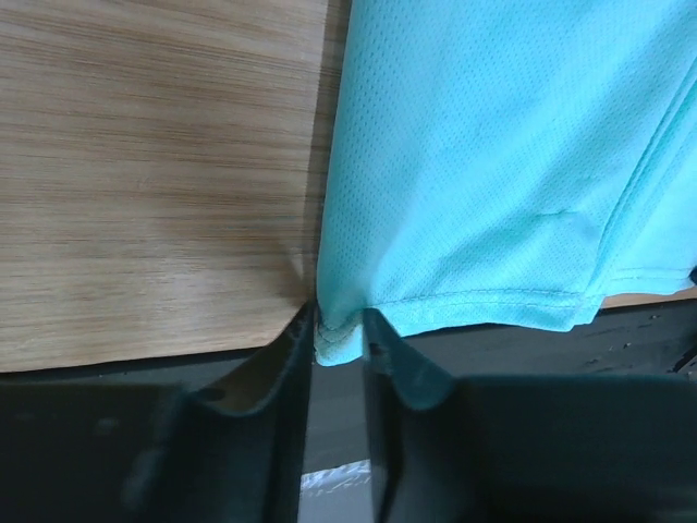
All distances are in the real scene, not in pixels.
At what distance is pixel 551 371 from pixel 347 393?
0.146 m

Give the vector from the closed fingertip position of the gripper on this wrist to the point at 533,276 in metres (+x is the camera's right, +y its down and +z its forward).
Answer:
(0.078, -0.013, 0.025)

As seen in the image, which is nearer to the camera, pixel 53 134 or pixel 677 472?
pixel 677 472

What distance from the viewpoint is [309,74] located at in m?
0.098

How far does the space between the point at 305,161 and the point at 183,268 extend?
4.6 centimetres

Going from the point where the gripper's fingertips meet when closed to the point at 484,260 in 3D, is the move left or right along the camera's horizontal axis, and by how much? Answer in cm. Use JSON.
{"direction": "right", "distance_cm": 5.4}

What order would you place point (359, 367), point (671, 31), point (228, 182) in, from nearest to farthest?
1. point (228, 182)
2. point (671, 31)
3. point (359, 367)

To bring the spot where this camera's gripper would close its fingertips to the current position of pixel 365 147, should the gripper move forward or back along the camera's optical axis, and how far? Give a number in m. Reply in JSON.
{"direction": "back", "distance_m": 0.033}

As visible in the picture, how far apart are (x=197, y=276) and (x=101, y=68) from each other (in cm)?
5.9

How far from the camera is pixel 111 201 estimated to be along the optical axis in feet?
0.329

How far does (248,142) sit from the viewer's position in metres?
0.103

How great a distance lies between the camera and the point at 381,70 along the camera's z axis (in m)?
0.105

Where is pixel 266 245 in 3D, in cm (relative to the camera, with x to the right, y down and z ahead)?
(-2.4, -0.5, 12.6)

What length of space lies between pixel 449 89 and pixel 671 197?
0.427ft

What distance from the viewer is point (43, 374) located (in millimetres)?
128

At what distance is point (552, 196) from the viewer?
6.18 inches

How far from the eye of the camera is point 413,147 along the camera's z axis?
123 millimetres

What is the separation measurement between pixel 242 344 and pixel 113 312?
1.73 inches

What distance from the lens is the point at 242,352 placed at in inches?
6.05

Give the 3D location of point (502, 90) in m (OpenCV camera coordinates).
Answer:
(0.044, -0.050, 0.123)

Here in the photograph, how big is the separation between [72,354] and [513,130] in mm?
151

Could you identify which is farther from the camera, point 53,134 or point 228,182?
point 228,182

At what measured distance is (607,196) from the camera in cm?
16.7

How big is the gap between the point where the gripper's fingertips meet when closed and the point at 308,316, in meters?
0.014

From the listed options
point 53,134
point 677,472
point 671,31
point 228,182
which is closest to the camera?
point 677,472

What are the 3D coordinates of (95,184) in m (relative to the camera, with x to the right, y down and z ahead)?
(-0.058, -0.018, 0.097)
